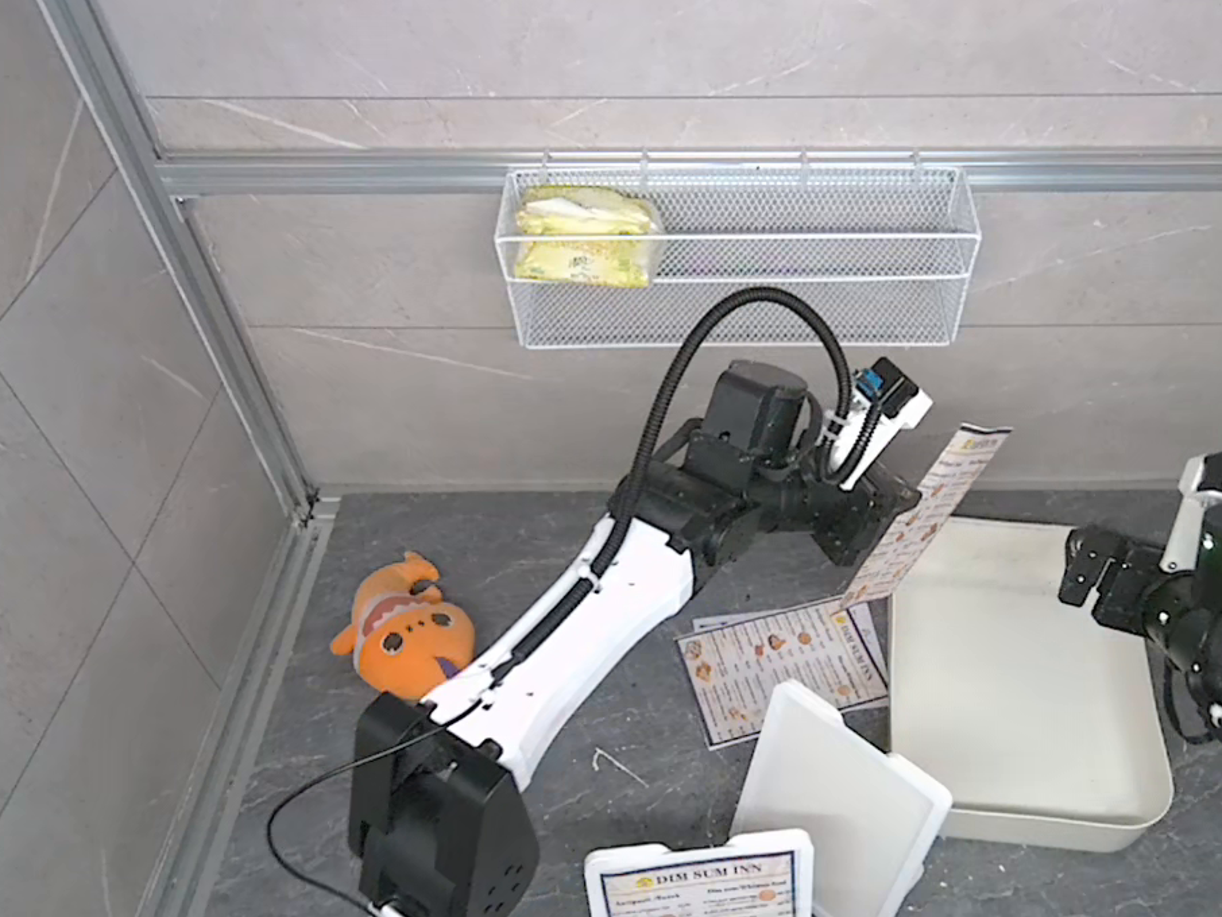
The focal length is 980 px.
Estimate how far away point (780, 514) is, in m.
0.708
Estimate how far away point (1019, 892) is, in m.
0.908
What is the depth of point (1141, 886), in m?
0.912
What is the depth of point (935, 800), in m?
0.737
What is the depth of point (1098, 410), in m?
1.191
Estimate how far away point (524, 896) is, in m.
0.583
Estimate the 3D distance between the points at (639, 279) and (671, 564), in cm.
38.8
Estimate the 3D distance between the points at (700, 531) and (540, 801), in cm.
46.3
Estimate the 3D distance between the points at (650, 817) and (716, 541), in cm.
42.1
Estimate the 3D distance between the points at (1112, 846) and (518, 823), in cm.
63.7
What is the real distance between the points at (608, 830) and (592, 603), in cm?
44.0
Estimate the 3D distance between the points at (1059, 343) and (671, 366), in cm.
65.5
